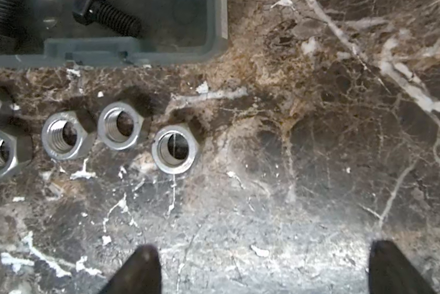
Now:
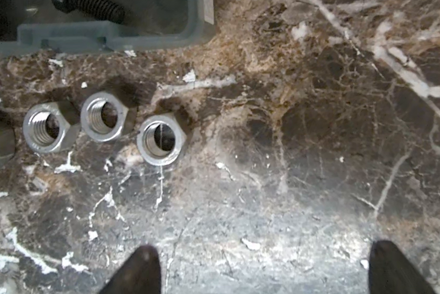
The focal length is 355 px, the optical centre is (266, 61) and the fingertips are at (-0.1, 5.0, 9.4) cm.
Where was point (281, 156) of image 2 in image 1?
[289, 166]
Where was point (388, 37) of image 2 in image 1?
[394, 53]
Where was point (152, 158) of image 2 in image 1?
[166, 166]
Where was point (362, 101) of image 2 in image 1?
[368, 114]
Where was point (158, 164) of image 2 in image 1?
[171, 172]
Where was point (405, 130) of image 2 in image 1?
[409, 143]
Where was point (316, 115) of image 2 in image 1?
[324, 127]
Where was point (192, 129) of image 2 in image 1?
[205, 139]
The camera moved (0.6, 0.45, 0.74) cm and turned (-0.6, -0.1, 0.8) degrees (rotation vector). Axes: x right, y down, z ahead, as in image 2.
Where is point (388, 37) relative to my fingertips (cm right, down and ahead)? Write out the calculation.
In image 1: (394, 53)
Lens distortion: small
With the camera's turn undone = (394, 53) rotated by (0.6, 0.1, -0.8) degrees = (395, 47)
Shift in y = 47 - 37 = 10 px
Pixels from centre = 47 - 61 = -14 px
Depth = (focal length * move down - pixels from centre * move ahead) / shift = (355 * 0.45 - (-14) * 0.74) / 10 = (159.75 - (-10.36)) / 10 = 170.11 / 10 = 17.0 cm
Right of the camera = (x - centre x) * depth / focal length = (388 - 266) * 17.0 / 355 = 5.8 cm
Down from the camera = (y - centre y) * depth / focal length = (37 - 61) * 17.0 / 355 = -1.1 cm
From the fingertips = (right, down, depth) - fingertips = (5.8, -1.1, 17.0) - (-0.1, 5.0, 9.4) = (5.9, -6.1, 7.6) cm
If I closed now, would that point be between the fingertips? no
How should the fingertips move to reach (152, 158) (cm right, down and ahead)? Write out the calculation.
In image 1: (166, 166)
Lens distortion: small
With the camera's turn undone = (166, 166) rotated by (0.6, 0.1, -0.8) degrees = (168, 163)
Shift in x = 168 - 152 = 16 px
Pixels from centre = 168 - 266 = -98 px
Depth = (focal length * move right - pixels from centre * move ahead) / shift = (355 * 0.6 - (-98) * 0.74) / 16 = (213 - (-72.52)) / 16 = 285.52 / 16 = 17.8 cm
Right of the camera ~ -5.8 cm
Down from the camera ~ 4.6 cm
From the fingertips = (right, down, depth) - fingertips = (-5.8, 4.6, 17.8) - (-0.1, 5.0, 9.4) = (-5.7, -0.4, 8.4) cm
If I closed now, would that point be between the fingertips? no
